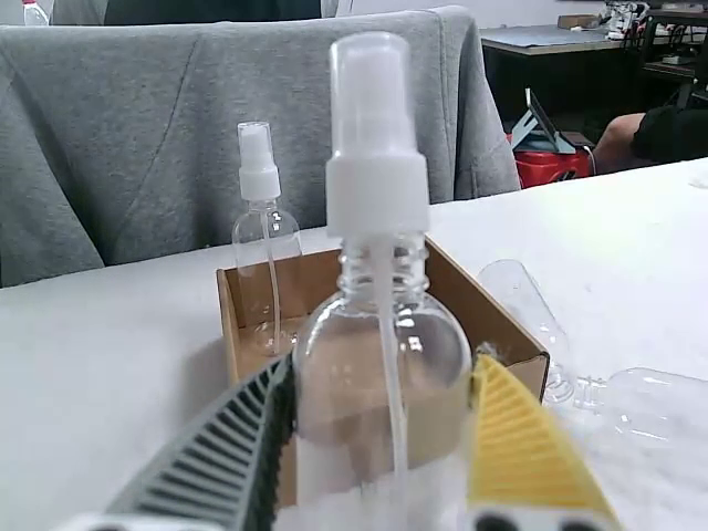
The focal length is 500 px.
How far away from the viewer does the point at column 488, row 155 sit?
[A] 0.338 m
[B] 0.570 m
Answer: [B] 0.570 m
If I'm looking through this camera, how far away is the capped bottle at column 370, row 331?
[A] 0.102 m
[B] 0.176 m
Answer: [A] 0.102 m
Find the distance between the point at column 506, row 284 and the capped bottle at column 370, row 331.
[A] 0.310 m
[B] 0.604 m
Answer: [A] 0.310 m
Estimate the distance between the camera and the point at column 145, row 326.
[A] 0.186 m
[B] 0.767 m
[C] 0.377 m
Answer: [C] 0.377 m
